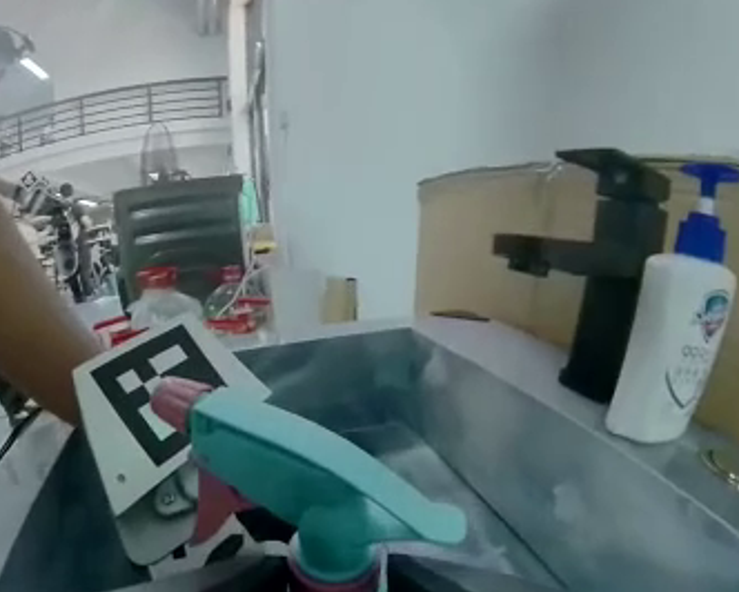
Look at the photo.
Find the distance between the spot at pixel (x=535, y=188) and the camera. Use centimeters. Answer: Its depth is about 40.3cm.
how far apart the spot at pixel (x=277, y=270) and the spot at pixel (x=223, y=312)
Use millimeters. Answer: The distance is about 233mm.
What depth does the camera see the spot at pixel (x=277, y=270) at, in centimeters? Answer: 113.4cm.
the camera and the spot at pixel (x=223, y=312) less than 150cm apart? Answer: yes
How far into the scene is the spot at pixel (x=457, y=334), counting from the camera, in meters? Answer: Roughly 0.382m.
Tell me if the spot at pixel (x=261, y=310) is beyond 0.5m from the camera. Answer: yes
